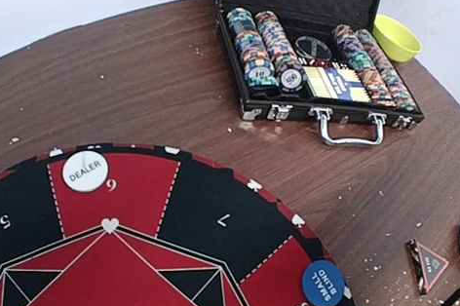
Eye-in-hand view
**Question:** Depth of the white dealer disc at (85, 172) from the viewer? Give it in millimetres. A rough figure will do.
**Answer:** 322 mm

**Question:** Can you estimate how wide the white dealer disc at (85, 172) actually is? Give it in millimetres. A rough figure will do.
**Answer:** 48 mm

**Question:** How far is the blue small-blind disc at (323, 284) from where the picture was taken? Give it in millimetres. A rough figure will do.
**Answer:** 297 mm

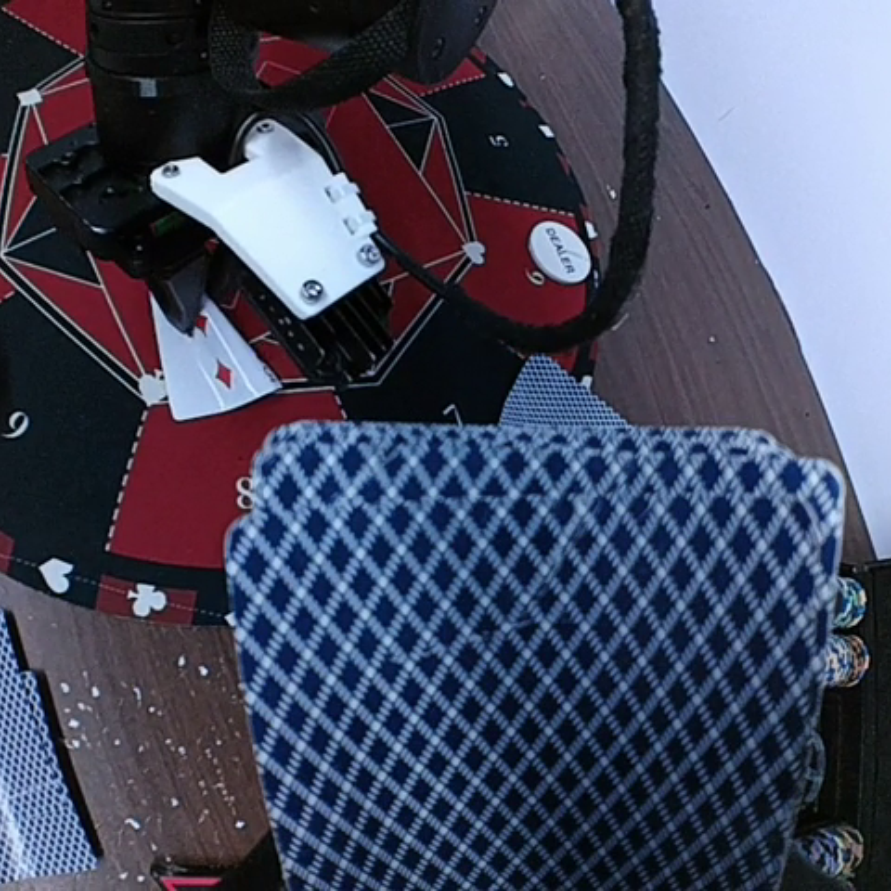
**Question:** Depth of the white dealer disc from the viewer? Give it in millimetres. A rough figure will do.
**Answer:** 404 mm

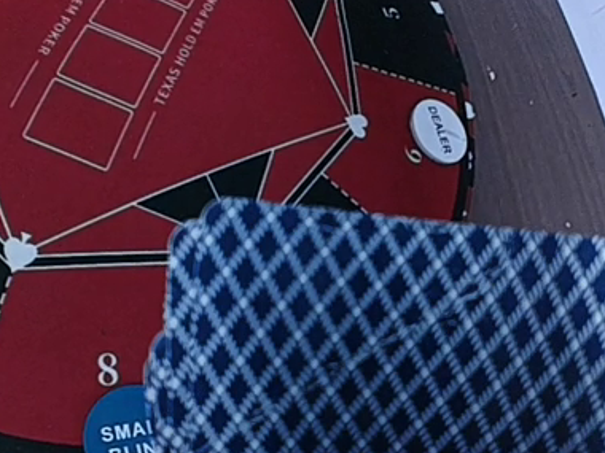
**Question:** Depth of the white dealer disc from the viewer? Give it in millimetres. A rough figure will do.
**Answer:** 352 mm

